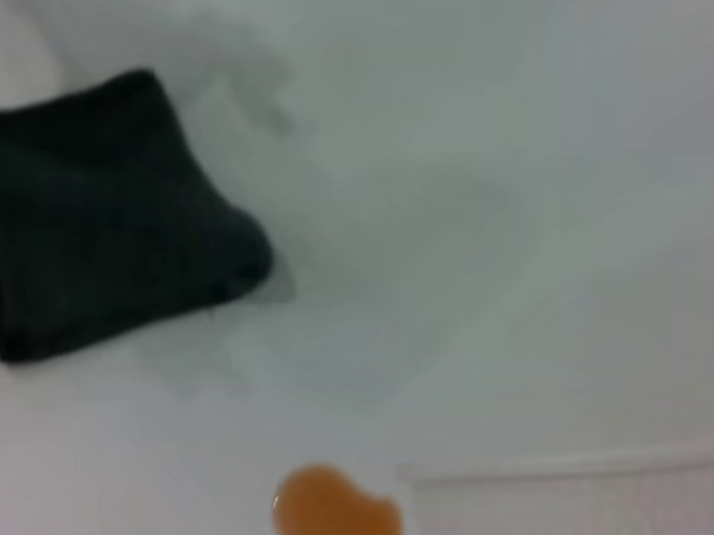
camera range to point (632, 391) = 0.302 meters
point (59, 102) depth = 0.355 meters
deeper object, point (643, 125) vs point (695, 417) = point (643, 125)
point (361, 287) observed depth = 0.328 meters
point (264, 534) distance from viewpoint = 0.282 meters
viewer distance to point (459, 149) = 0.361 meters
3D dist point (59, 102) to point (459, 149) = 0.146 meters
